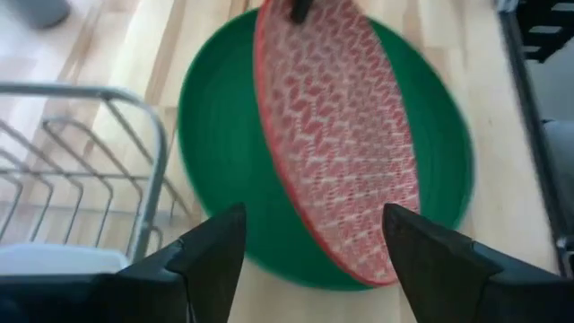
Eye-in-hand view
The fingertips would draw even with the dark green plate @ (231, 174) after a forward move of 13 centimeters.
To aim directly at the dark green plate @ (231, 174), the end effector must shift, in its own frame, down.
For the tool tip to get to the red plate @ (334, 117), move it 2 centimeters to the right, 2 centimeters up and 9 centimeters forward.
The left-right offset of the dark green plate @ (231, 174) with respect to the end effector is 6 centimeters to the left.
